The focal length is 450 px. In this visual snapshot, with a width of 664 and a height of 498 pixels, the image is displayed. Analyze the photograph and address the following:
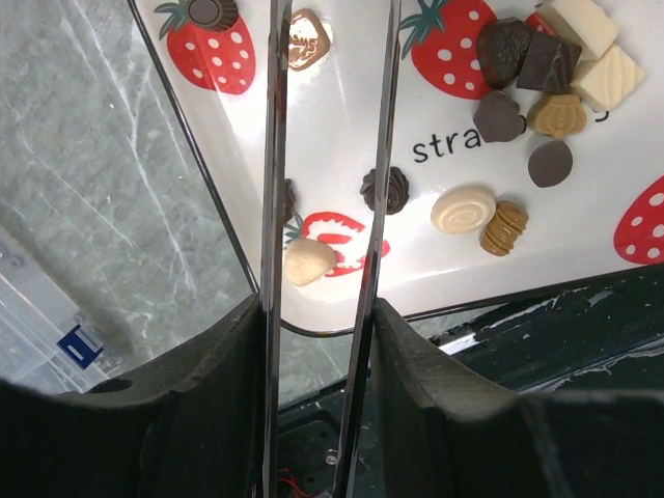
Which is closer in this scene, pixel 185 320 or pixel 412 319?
pixel 412 319

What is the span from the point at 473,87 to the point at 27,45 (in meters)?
0.261

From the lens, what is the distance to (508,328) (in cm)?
30.8

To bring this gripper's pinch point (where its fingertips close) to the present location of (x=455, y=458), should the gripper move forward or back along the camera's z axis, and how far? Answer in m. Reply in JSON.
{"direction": "back", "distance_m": 0.098}

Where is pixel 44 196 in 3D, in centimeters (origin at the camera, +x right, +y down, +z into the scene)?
(-19.8, -3.6, 30.8)

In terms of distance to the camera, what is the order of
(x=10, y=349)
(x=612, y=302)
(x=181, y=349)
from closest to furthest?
(x=181, y=349)
(x=612, y=302)
(x=10, y=349)

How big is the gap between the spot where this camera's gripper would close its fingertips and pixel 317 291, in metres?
0.157

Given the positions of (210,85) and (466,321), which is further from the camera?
(466,321)

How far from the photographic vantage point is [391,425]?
0.306 ft

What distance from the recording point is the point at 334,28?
23.9cm

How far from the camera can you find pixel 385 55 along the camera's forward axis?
0.241 m

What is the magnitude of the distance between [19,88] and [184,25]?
0.121 meters

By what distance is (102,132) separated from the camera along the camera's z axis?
11.17 inches

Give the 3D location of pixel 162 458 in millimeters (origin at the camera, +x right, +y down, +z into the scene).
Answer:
(-23, 28, 60)

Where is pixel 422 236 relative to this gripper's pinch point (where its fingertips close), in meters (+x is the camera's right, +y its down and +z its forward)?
(0.061, -0.027, 0.134)

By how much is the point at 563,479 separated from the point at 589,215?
0.273m

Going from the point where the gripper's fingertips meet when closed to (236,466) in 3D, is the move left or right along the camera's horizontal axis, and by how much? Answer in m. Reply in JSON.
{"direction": "left", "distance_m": 0.018}

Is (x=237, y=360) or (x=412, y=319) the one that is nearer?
(x=237, y=360)

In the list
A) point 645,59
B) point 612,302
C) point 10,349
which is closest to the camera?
point 645,59

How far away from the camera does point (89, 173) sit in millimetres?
297

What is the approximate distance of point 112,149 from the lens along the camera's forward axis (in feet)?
0.944

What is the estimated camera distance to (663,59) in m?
0.226

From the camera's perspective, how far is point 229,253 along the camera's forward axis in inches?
12.19

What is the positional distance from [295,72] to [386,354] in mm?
196

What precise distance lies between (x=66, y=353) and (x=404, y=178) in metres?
0.255

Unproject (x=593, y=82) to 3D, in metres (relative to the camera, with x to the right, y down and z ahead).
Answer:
(0.132, -0.084, 0.222)

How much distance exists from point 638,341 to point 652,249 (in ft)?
0.245
